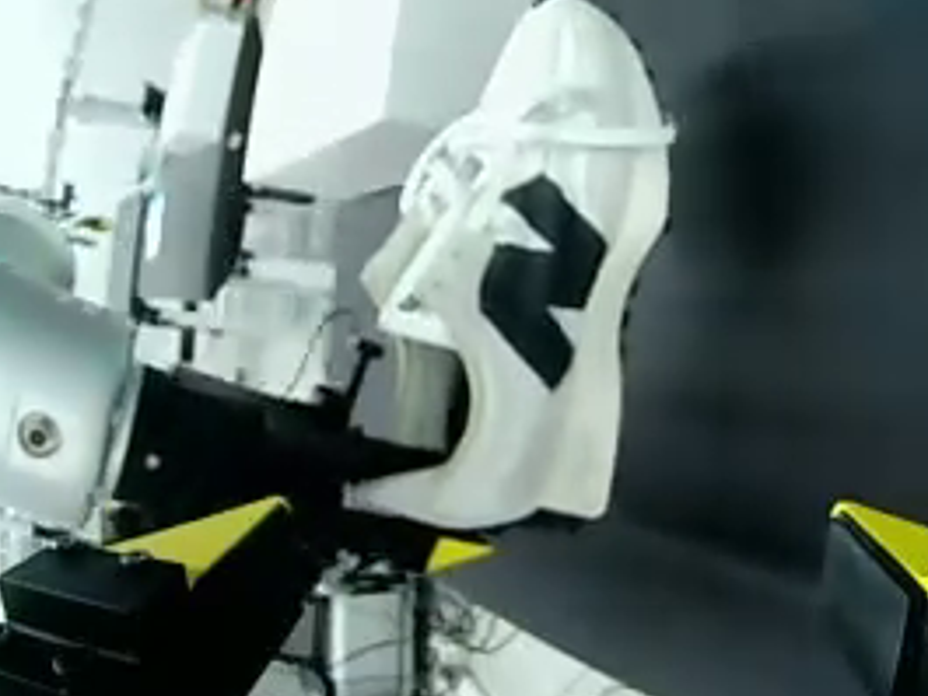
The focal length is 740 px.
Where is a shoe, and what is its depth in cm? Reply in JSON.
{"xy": [534, 215], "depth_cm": 35.4}
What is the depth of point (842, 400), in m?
0.38
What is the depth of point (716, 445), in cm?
44.1
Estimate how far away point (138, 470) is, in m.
0.25
